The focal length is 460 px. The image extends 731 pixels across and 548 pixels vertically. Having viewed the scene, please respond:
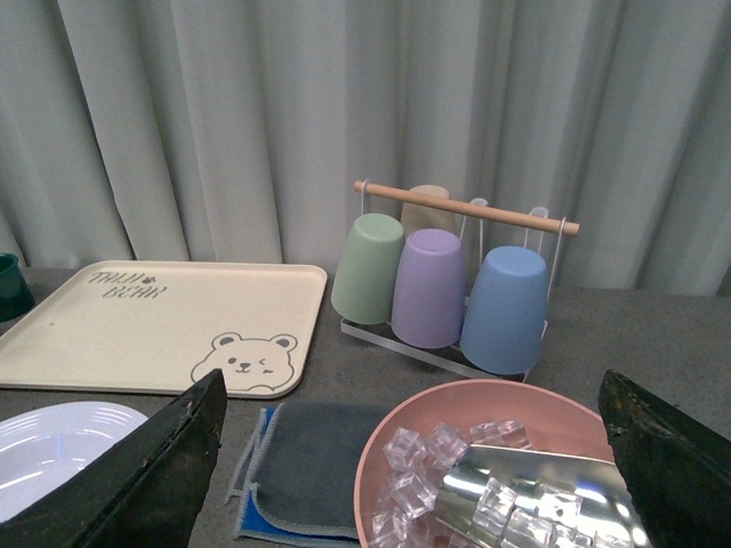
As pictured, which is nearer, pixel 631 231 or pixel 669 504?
pixel 669 504

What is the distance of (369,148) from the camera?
0.589 metres

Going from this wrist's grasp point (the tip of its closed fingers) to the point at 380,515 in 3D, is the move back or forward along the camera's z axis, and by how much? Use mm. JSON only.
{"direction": "forward", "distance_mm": 202}

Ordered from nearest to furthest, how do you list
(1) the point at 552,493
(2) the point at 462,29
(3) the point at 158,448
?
(3) the point at 158,448 → (1) the point at 552,493 → (2) the point at 462,29

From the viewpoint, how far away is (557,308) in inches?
24.79

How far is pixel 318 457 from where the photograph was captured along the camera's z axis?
403 millimetres

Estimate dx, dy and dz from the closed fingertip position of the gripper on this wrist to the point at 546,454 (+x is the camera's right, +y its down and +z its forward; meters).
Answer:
(0.112, 0.094, 0.199)

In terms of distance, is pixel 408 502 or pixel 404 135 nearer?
pixel 408 502

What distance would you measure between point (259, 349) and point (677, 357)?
499 mm

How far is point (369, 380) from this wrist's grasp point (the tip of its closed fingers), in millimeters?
415

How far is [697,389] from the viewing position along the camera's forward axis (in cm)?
49.2

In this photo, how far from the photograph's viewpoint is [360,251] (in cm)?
46.3

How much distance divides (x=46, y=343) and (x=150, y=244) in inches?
7.71

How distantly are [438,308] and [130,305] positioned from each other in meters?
0.442

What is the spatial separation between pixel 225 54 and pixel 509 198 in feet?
1.368

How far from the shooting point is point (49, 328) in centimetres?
58.9

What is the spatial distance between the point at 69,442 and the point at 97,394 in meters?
0.086

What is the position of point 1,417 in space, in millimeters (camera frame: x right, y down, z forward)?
(-377, 143, 467)

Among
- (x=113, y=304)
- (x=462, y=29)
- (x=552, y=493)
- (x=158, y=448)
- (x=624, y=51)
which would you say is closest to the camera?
(x=158, y=448)

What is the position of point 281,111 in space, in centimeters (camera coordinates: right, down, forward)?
(-11.0, -21.8, 58.7)

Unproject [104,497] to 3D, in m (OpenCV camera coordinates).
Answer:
(-0.038, 0.031, 0.065)

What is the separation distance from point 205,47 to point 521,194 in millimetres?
445

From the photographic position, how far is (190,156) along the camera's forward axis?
2.044ft

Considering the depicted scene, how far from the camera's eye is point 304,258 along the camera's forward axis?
0.710m

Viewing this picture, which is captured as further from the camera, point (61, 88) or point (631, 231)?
point (631, 231)

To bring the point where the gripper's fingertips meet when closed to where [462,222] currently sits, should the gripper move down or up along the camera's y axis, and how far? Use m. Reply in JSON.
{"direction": "up", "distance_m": 0.091}

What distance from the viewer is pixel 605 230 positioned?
65.7 centimetres
